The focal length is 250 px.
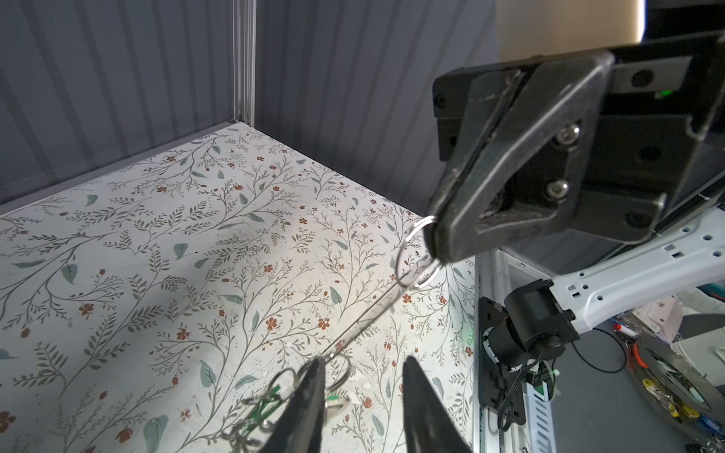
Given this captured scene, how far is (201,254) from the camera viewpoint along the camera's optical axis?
0.40m

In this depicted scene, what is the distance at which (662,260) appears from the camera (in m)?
0.30

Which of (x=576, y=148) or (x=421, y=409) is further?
(x=576, y=148)

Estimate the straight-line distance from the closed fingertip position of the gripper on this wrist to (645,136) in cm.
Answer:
13.5

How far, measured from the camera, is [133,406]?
26.5 centimetres

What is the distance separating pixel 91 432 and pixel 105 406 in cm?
2.0

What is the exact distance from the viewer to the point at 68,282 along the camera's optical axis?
0.32 meters

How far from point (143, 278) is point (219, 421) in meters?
0.21

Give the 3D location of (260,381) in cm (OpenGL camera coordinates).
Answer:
(-12.7, -17.9, -31.5)

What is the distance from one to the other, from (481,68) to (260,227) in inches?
17.24

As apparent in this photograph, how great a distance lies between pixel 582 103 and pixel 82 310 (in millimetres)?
487

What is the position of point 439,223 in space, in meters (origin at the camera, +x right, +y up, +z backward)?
(0.024, 0.001, -0.081)

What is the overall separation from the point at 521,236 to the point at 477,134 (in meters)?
0.04

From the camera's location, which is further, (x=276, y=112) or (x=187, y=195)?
(x=276, y=112)

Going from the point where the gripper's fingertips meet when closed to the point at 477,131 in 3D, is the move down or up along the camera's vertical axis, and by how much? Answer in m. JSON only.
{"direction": "up", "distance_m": 0.084}

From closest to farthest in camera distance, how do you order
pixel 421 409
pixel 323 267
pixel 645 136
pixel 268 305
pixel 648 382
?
1. pixel 421 409
2. pixel 645 136
3. pixel 268 305
4. pixel 323 267
5. pixel 648 382

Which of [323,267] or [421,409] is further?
[323,267]

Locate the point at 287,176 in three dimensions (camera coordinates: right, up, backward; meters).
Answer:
(-0.176, 0.109, -0.600)

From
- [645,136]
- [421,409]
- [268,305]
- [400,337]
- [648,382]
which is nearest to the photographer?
[421,409]

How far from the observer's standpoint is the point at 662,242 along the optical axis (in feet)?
1.05

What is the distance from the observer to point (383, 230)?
57.9cm

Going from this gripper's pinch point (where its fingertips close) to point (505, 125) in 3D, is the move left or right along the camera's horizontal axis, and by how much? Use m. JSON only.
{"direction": "right", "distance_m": 0.051}

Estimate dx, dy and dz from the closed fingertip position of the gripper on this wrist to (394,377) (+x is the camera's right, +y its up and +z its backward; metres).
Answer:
(0.046, -0.153, -0.274)

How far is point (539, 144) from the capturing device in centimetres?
8.7

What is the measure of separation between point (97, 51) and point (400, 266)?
60.9 cm

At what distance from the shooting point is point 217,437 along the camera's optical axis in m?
0.27

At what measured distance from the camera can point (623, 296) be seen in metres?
0.32
